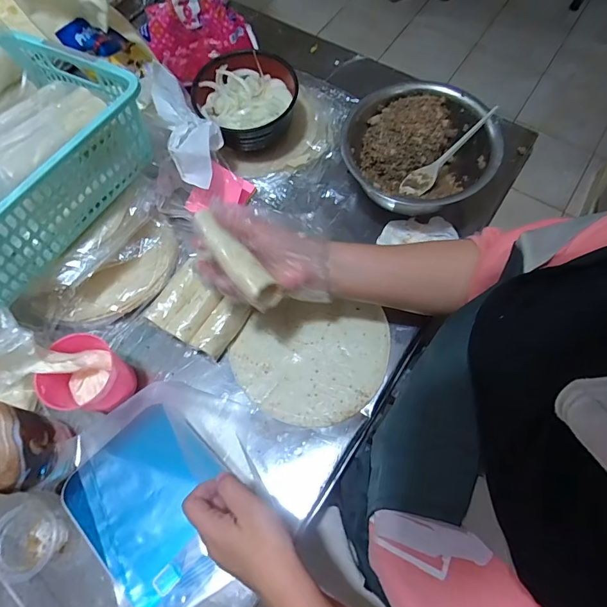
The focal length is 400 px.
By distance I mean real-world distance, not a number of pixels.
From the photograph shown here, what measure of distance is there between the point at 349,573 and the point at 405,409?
0.246 metres

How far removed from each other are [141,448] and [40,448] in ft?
0.303

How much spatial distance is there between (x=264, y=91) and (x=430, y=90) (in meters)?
0.231

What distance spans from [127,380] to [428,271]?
356 millimetres

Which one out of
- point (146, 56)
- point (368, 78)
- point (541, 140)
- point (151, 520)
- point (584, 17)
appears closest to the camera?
point (151, 520)

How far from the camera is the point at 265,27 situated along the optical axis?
687 mm

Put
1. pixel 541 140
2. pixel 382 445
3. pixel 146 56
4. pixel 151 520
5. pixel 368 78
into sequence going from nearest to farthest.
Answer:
pixel 382 445, pixel 151 520, pixel 146 56, pixel 368 78, pixel 541 140

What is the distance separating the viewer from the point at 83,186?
1.441ft

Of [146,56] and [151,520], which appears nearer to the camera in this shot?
[151,520]

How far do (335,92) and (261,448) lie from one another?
511 mm

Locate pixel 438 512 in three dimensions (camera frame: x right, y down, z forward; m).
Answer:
(0.084, 0.130, 0.251)

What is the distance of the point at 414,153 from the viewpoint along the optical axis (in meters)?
0.550

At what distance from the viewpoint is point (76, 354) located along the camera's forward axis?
42.3cm

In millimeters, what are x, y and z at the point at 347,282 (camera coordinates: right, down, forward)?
(46, -23, 424)

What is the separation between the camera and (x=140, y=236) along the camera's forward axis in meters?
0.514

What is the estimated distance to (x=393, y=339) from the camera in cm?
49.0

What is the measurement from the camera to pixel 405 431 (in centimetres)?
32.8

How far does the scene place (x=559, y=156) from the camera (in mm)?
1431

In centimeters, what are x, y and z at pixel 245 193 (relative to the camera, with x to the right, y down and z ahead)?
(-8.1, -15.4, 56.5)

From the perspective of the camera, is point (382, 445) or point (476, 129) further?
point (476, 129)

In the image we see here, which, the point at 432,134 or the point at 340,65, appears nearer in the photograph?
the point at 432,134

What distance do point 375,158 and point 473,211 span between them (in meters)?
0.158

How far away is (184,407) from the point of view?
471 mm
